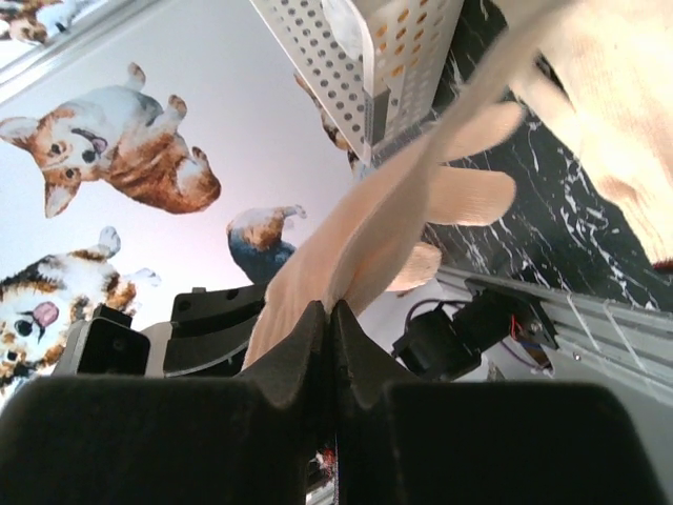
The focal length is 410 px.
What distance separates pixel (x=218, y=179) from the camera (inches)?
It's roughly 32.3 inches from the lens.
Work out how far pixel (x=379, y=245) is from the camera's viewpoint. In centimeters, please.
Estimated at 15.0 centimeters.
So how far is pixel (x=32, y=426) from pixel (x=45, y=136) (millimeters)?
approx 962 millimeters
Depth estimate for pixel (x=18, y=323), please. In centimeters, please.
Its depth is about 77.8 centimeters.
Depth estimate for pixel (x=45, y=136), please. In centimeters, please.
78.8 centimeters.
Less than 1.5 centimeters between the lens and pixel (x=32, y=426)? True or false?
false
